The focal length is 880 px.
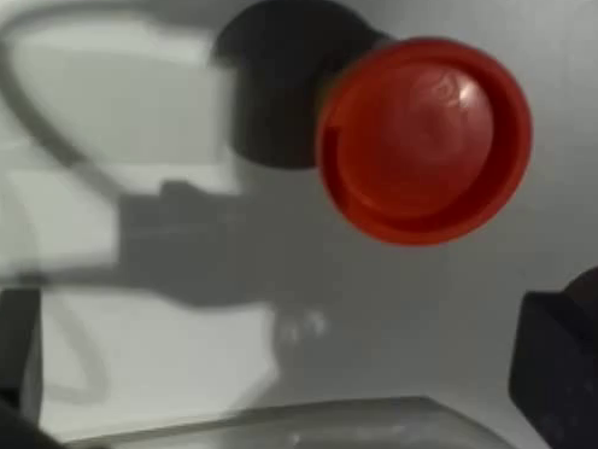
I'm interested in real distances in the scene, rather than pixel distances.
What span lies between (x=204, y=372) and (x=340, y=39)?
119 mm

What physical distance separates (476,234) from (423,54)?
3.69 inches

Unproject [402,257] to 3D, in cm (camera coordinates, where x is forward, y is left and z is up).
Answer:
(29.7, -3.2, -1.0)

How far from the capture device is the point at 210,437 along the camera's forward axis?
305 mm

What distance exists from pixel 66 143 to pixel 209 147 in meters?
0.044

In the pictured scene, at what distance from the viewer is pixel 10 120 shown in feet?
0.861

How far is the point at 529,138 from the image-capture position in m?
0.229

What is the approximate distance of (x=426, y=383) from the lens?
316 millimetres

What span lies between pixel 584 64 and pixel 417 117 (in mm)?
81

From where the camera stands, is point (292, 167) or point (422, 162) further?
point (292, 167)

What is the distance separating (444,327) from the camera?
309 millimetres

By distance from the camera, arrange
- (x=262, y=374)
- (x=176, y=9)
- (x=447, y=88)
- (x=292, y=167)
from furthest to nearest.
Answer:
1. (x=262, y=374)
2. (x=292, y=167)
3. (x=176, y=9)
4. (x=447, y=88)

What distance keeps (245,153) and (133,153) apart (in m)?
0.035

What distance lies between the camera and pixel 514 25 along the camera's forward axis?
0.275 metres

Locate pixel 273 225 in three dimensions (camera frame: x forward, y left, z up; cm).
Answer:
(28.7, 0.9, 0.0)

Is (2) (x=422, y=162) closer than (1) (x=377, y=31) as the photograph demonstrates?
Yes

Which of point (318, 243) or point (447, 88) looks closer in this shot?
point (447, 88)

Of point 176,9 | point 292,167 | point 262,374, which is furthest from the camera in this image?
point 262,374

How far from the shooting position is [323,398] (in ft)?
1.027

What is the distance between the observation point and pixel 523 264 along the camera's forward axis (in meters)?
0.304

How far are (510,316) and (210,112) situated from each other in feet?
0.395

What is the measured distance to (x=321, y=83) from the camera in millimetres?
266

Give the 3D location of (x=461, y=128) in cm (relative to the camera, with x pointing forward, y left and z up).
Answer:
(22.8, -3.8, 2.4)
